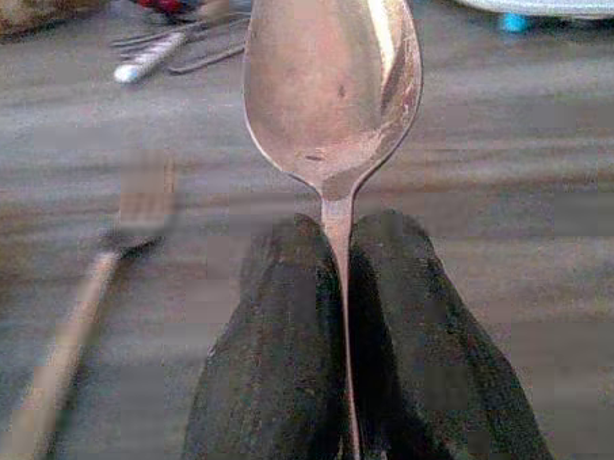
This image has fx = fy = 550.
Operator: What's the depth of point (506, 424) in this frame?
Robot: About 0.061m.
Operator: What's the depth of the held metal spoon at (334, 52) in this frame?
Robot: About 0.125m.
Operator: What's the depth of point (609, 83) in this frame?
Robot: About 0.308m.
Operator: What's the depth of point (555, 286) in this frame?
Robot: About 0.184m.
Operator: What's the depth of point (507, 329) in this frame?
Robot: About 0.171m.
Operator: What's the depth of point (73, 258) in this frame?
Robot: About 0.208m.
